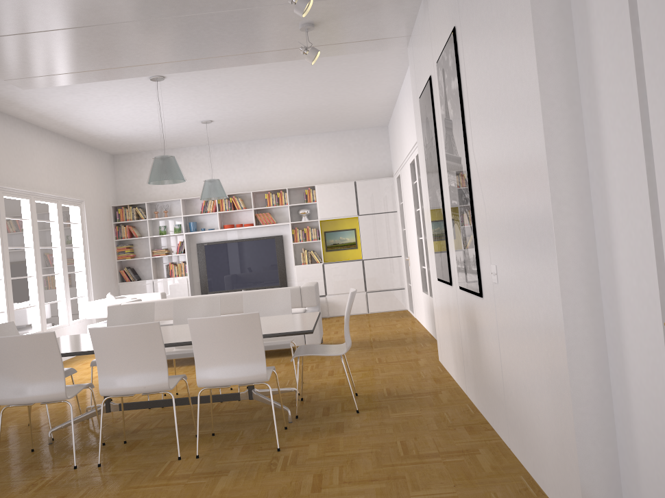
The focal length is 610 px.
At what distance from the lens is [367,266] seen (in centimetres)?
1128

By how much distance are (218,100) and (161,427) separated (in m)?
5.04

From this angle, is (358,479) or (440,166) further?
(440,166)

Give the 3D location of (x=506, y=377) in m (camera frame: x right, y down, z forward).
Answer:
(1.01, 0.74, 3.54)

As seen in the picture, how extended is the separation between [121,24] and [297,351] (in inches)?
122

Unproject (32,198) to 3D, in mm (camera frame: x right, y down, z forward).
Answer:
(-4239, -717, 8533)

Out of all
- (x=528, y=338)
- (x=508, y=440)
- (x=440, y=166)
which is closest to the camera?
(x=528, y=338)

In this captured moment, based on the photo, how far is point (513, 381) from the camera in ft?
11.2

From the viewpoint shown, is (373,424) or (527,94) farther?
(373,424)

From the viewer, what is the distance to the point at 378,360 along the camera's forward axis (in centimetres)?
674

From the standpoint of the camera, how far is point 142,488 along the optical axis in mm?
3581

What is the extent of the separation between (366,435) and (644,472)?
2155 mm

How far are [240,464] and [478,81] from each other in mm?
2735

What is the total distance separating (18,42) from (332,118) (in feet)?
19.4

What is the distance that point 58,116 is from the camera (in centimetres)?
844

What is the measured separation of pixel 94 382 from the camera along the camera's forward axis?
706 cm

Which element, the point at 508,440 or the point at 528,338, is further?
the point at 508,440

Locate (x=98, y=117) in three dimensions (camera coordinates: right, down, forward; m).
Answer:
(-3.39, -1.91, 8.74)

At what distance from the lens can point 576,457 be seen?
250cm

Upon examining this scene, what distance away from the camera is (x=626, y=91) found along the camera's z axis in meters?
2.09

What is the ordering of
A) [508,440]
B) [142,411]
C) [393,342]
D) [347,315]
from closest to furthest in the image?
[508,440]
[347,315]
[142,411]
[393,342]

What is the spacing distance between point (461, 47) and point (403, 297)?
776cm

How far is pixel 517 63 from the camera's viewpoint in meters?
2.74
